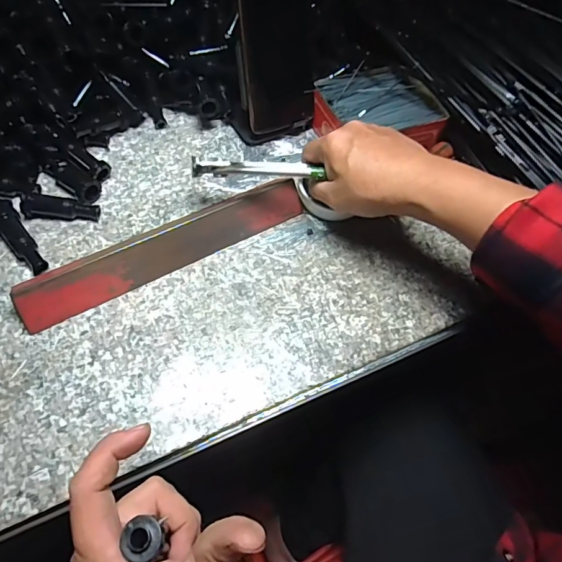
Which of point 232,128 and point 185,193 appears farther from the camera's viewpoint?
point 232,128

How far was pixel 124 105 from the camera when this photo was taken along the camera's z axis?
1.551 ft

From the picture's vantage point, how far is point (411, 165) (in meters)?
0.340

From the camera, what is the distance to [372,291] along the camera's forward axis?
0.409 metres

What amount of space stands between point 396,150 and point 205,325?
206mm

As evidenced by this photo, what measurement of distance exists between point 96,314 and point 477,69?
0.435 metres

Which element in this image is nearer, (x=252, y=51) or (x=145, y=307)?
(x=145, y=307)

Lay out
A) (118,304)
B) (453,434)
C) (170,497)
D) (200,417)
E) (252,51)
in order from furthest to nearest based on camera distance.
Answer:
(453,434) → (252,51) → (118,304) → (200,417) → (170,497)

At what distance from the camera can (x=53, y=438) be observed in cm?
31.7

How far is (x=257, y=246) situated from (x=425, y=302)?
15.8 cm

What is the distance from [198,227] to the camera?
0.401 metres

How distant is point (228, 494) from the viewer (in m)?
0.926

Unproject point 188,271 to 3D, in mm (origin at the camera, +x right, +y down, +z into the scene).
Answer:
(-82, -9, 399)

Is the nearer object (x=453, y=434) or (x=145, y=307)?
(x=145, y=307)

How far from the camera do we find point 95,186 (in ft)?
1.360

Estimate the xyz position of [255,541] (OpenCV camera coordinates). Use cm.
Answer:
(-1.1, 11.0, 19.9)

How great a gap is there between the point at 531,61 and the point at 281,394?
15.98 inches

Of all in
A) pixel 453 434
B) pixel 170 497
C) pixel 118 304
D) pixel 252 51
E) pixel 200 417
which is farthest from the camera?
pixel 453 434

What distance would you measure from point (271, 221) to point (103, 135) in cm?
20.3

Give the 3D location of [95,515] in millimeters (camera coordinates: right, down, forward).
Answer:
(-85, 106, 211)

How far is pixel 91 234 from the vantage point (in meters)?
0.408

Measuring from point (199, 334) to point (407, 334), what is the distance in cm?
17.4

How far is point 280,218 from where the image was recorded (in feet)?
1.437
